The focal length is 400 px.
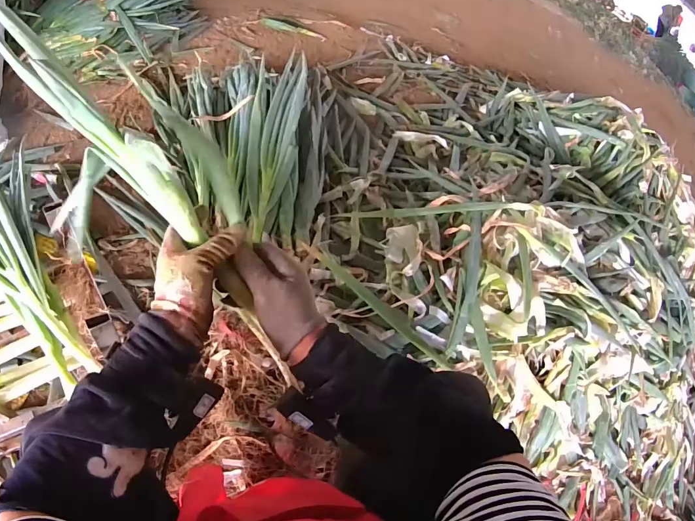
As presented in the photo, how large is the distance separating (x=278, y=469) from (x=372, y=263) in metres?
0.536

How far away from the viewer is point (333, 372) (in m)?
0.376

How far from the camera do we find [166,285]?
0.348 meters

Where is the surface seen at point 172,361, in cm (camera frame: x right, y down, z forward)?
(-15.1, 9.2, 32.5)

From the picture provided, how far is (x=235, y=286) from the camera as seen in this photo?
1.382ft

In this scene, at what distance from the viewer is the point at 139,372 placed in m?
0.304

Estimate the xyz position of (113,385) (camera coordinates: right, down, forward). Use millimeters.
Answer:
(-192, 112, 290)

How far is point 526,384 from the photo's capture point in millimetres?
871

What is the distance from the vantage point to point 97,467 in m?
0.254

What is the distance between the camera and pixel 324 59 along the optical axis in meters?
1.631

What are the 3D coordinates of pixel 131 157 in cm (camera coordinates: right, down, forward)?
(-20.3, -9.9, 33.4)

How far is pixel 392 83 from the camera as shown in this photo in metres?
1.612

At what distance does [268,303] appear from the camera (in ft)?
1.269
